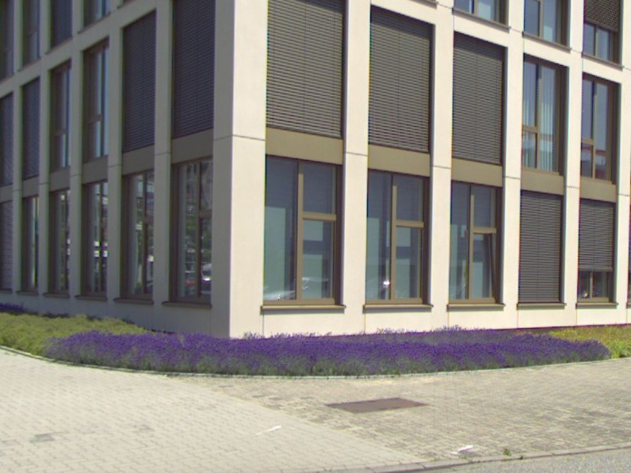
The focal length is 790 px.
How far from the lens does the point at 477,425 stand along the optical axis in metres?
8.83

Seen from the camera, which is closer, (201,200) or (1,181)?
(201,200)

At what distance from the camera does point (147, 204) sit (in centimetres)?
1926

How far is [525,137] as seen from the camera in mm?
21841

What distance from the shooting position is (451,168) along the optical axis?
19.3m

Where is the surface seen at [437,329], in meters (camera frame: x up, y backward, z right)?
(-2.06, -17.97, 2.83)

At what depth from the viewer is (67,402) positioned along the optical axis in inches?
380

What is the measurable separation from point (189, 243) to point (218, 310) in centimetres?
272

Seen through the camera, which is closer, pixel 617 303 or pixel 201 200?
pixel 201 200

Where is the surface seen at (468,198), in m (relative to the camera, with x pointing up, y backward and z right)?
(0.93, -20.01, 3.93)

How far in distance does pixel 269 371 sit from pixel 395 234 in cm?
721

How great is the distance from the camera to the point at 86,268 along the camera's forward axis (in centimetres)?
2221

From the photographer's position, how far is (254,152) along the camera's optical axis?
1588cm

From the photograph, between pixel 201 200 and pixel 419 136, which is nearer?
pixel 201 200

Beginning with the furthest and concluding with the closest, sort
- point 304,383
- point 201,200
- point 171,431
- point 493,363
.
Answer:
point 201,200 > point 493,363 > point 304,383 > point 171,431

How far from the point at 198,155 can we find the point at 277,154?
1.80 m

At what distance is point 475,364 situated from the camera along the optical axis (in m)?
13.5

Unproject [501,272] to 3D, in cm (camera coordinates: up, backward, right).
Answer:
(-91, -2042, 489)

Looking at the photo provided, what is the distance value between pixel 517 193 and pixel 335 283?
6.28 meters

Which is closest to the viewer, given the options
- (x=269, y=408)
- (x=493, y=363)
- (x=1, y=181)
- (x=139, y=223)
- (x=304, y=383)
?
(x=269, y=408)

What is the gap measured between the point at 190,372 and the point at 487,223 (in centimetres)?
1119

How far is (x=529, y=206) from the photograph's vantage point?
21.3 meters

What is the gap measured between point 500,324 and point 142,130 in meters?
10.1
